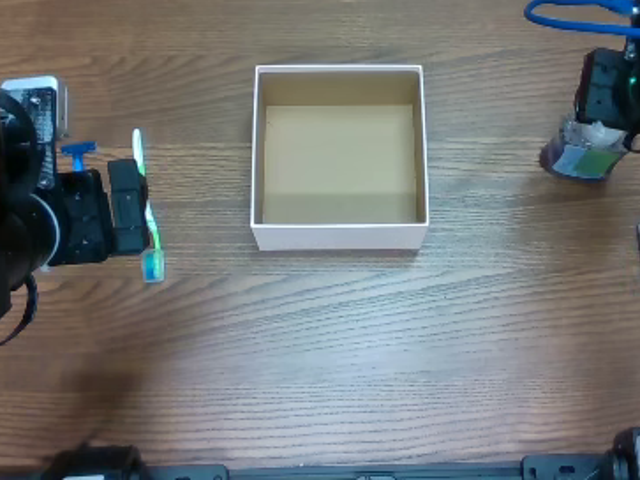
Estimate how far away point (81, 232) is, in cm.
55.3
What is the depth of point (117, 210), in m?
0.570
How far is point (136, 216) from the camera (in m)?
0.569
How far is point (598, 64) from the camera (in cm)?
73.0
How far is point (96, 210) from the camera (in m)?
0.549
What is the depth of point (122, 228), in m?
0.572
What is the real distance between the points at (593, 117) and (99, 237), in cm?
44.1
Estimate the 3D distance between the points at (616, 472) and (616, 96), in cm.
32.9
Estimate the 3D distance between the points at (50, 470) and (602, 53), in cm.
60.1
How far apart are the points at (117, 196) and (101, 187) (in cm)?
1.7
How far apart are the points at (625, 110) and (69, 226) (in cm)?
47.9
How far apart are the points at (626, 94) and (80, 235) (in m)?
0.467
